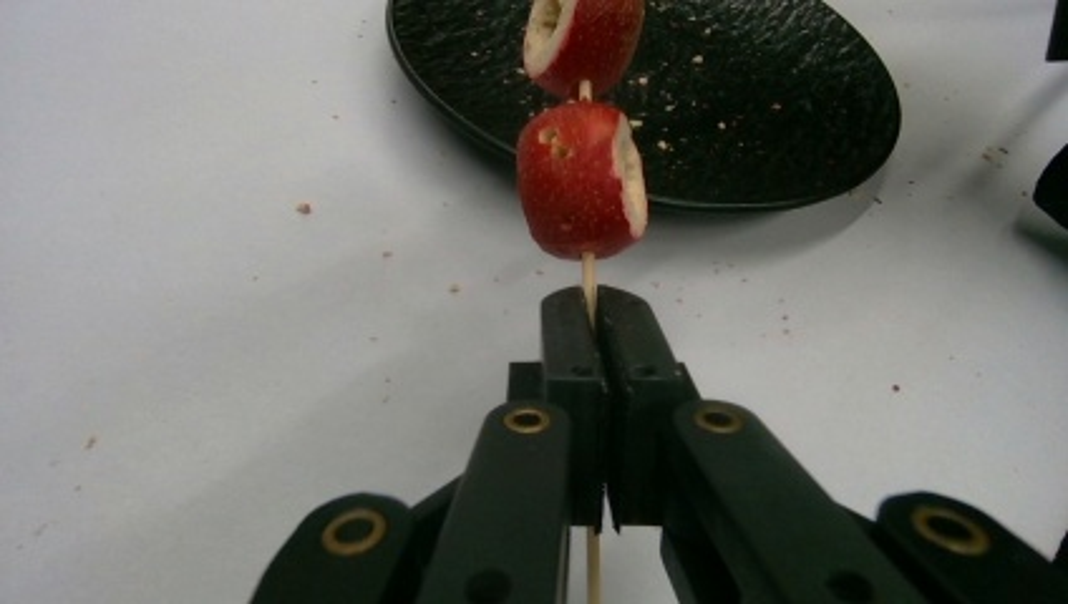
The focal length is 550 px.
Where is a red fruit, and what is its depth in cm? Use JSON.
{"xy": [575, 152], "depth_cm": 9.0}
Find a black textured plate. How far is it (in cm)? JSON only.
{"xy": [754, 94], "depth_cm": 22.9}
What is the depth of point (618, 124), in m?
0.091
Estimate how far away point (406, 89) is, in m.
0.216
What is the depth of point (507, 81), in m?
0.208
